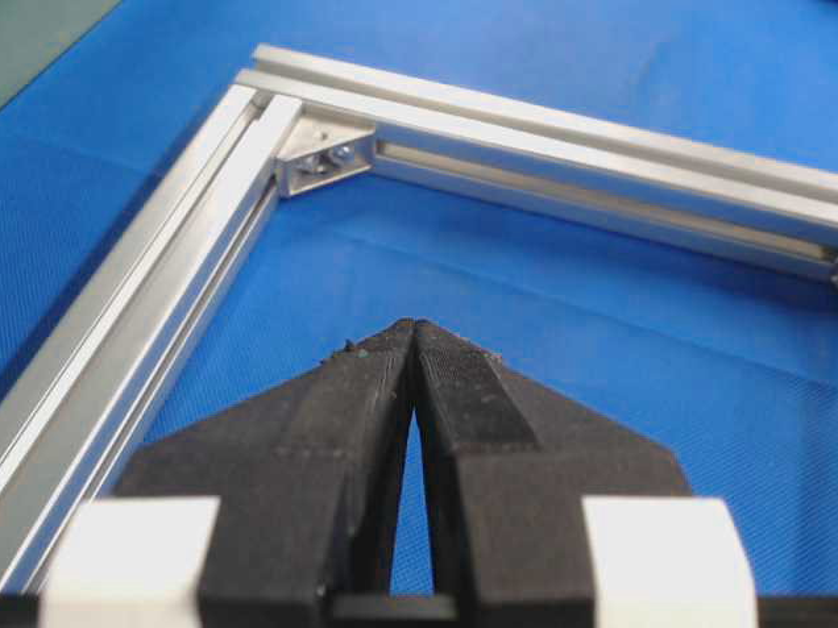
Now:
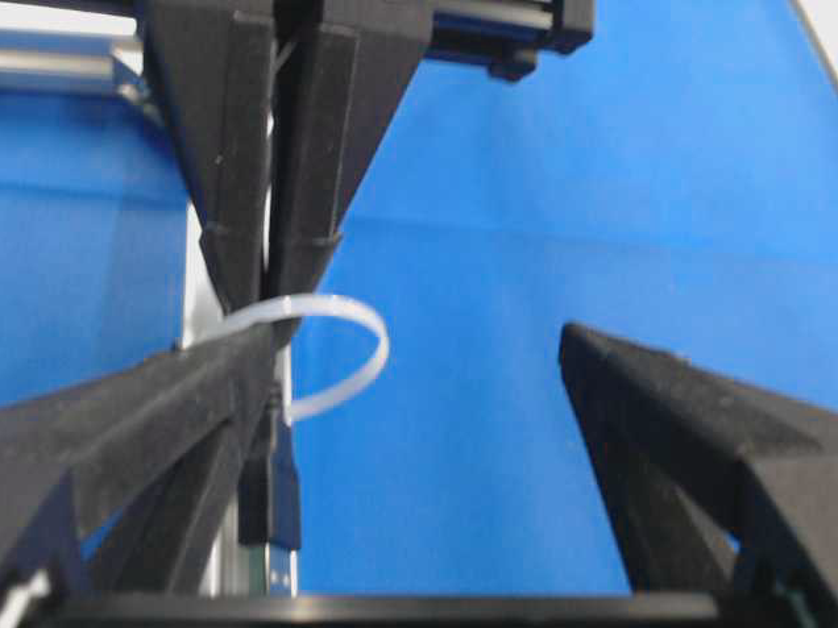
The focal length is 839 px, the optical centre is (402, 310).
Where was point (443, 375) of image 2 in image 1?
out of view
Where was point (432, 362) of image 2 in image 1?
out of view
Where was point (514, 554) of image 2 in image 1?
out of view
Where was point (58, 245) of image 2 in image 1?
[790, 435]
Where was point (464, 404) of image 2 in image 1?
out of view
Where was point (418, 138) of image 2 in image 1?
out of view
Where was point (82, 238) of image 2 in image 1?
[811, 432]
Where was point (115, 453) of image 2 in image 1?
on the gripper
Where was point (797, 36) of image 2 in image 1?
out of view
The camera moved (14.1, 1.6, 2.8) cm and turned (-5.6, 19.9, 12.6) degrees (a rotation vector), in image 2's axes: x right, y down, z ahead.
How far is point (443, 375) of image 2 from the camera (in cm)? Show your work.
In image 1: out of view, so can't triangulate
Estimated depth: about 27.2 cm
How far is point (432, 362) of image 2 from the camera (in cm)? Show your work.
In image 1: out of view, so can't triangulate
Estimated depth: about 27.4 cm
